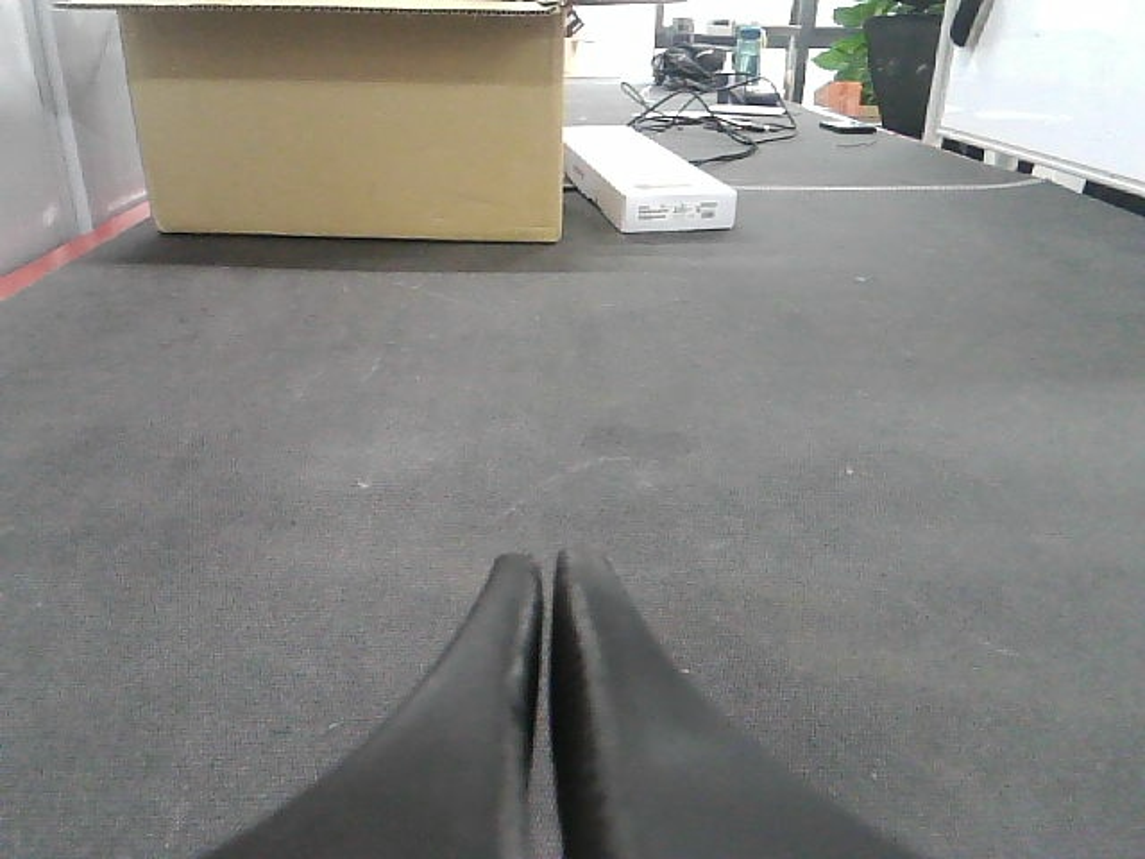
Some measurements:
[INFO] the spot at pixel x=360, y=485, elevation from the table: 0 mm
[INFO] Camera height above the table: 249 mm
